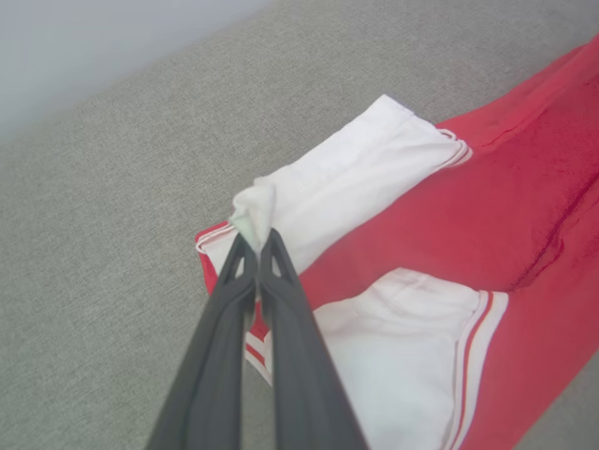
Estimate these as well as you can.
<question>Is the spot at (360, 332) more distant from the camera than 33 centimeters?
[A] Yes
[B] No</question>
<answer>B</answer>
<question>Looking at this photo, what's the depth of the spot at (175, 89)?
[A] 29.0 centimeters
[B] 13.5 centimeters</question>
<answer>A</answer>
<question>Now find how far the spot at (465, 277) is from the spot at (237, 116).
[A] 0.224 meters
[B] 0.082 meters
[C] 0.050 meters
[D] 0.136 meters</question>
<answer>A</answer>
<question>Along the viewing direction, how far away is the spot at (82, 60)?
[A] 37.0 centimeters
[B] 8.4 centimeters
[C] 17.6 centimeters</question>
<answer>A</answer>
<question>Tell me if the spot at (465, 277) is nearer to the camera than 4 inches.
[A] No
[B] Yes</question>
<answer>A</answer>
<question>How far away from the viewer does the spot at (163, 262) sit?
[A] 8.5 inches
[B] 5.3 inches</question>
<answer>A</answer>
